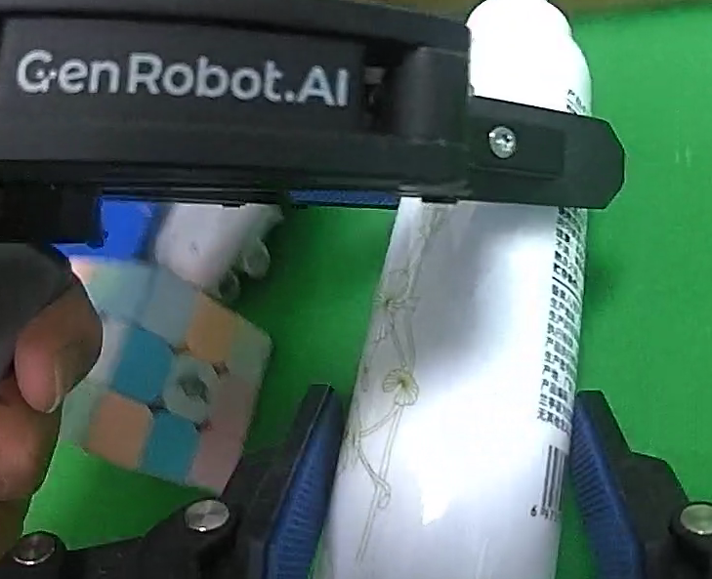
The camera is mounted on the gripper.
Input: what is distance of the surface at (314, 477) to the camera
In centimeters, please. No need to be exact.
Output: 10
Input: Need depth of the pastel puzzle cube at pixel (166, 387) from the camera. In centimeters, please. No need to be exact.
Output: 15
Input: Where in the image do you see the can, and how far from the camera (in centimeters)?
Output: (479, 396), 10 cm
